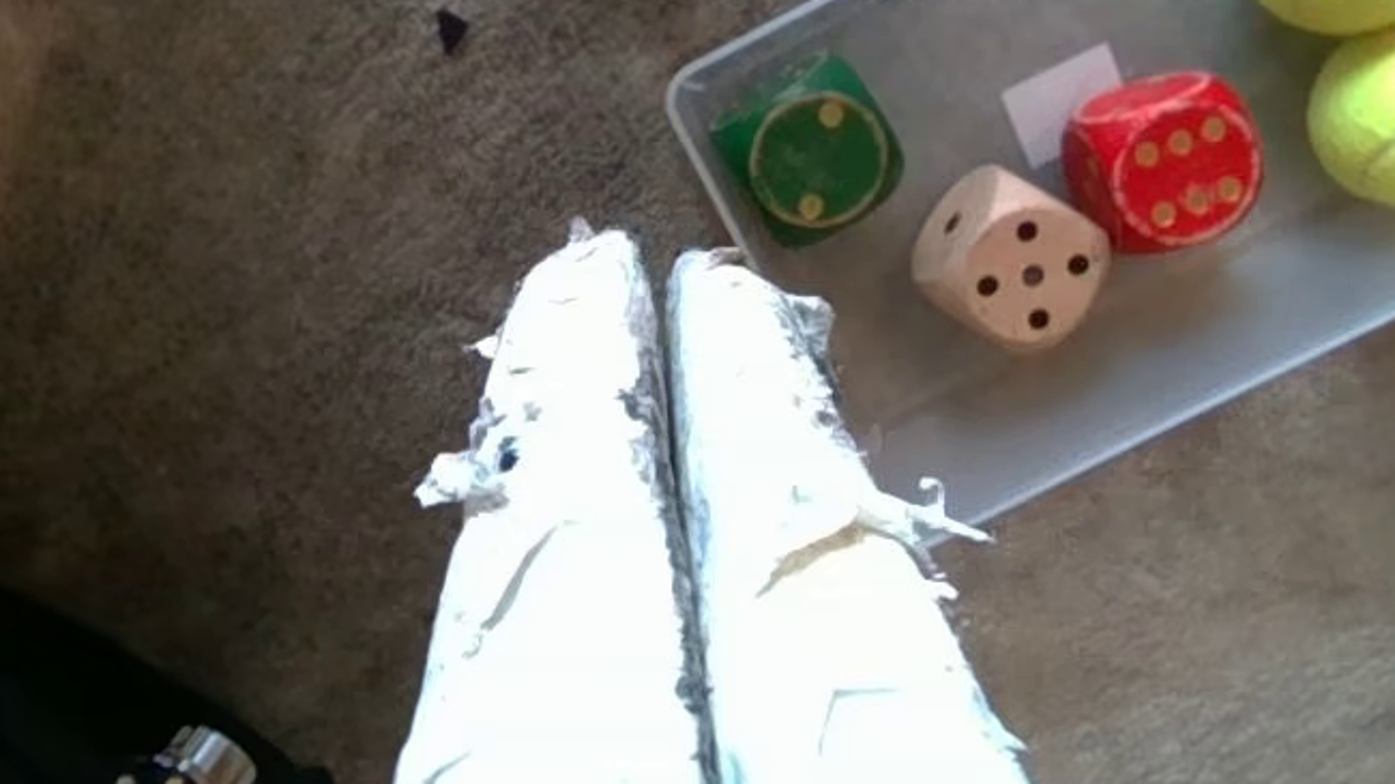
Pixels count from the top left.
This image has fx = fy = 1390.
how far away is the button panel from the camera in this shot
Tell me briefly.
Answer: I don't see a button panel.
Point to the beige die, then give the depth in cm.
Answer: <1011, 256>, 45.5 centimetres
